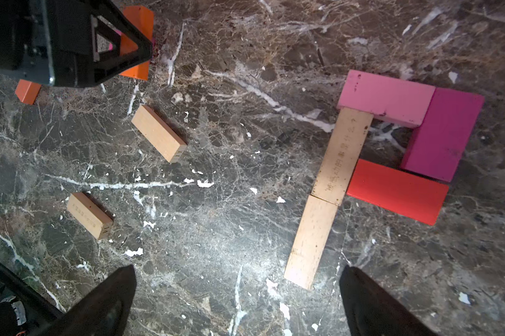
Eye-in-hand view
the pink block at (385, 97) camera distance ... 16.6 cm
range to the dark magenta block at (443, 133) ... 15.2 cm
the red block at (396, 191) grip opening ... 3.0 cm
